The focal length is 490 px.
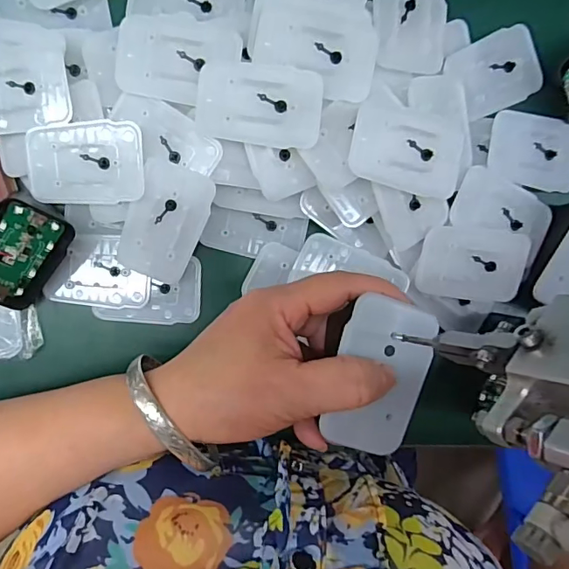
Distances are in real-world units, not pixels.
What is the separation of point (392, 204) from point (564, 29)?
17.0 centimetres

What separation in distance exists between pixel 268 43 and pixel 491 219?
0.583 ft

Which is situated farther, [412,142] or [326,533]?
[412,142]

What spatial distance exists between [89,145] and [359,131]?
0.153m

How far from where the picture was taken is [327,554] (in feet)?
0.730

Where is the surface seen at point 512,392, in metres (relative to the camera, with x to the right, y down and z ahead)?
(0.069, 0.034, 0.166)

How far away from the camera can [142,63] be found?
27.5 centimetres

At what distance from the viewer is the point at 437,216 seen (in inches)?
12.90

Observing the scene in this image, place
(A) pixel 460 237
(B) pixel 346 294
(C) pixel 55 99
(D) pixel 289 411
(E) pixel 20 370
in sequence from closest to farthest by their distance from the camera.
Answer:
(D) pixel 289 411 → (B) pixel 346 294 → (C) pixel 55 99 → (E) pixel 20 370 → (A) pixel 460 237

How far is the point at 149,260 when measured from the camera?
0.970 feet

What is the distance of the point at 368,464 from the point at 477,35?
298 mm

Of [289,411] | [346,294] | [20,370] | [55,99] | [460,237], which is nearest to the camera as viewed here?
[289,411]

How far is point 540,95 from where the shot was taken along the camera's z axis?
1.168 feet

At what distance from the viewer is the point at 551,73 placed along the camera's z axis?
0.355 m

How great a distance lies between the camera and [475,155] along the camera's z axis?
342mm

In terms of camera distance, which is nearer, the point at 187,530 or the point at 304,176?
the point at 187,530

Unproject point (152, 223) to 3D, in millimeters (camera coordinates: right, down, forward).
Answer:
(-81, -37, 287)

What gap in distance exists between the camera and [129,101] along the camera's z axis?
0.919ft

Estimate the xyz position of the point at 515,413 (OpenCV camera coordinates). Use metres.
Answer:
(0.068, 0.040, 0.162)

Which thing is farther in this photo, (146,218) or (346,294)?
(146,218)

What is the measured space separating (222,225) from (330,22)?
13.3 cm

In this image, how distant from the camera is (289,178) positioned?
0.976 feet

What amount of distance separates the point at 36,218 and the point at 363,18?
224 mm
